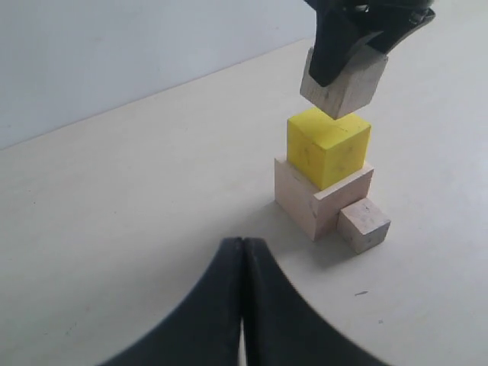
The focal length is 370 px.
Prompt: Please tell me the depth of the yellow cube at [328, 148] as seen from the camera. [m] Leave out the unit.
Response: 0.352

Prompt: how wide the tiny wood cube at [363, 225] is, in m? Leave out the unit.
Response: 0.051

